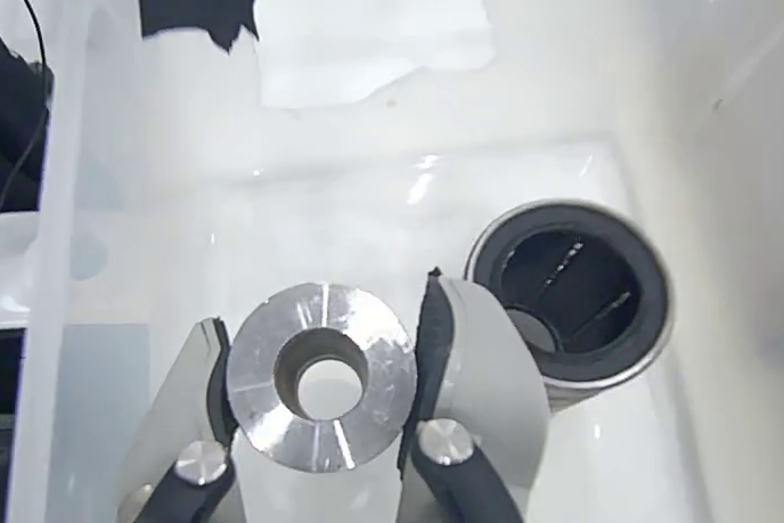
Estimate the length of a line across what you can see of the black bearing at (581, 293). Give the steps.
Physical size ≈ 5.1 cm
Edge pixels: (521, 209), (638, 372)
Size in pixels = sqrt((638 - 521)^2 + (372 - 209)^2) = 201 px
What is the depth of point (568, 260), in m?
0.151
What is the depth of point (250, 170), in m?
0.233
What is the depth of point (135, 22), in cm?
15.9
